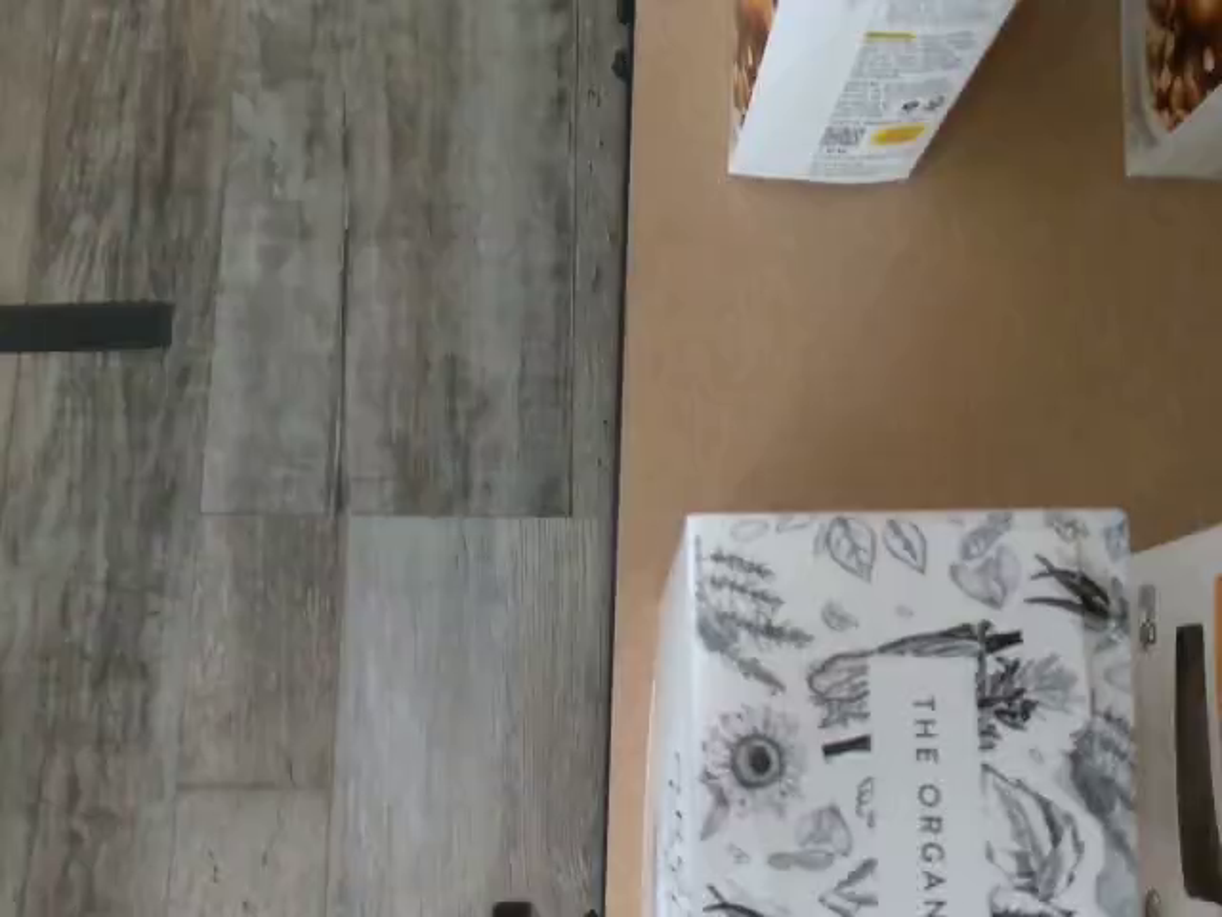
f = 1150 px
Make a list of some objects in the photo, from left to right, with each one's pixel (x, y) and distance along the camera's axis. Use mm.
- black metal bar: [102, 325], 434 mm
- white food carton: [823, 90], 311 mm
- white patterned box: [858, 715], 160 mm
- white food carton: [1173, 48], 340 mm
- white box: [1177, 589], 317 mm

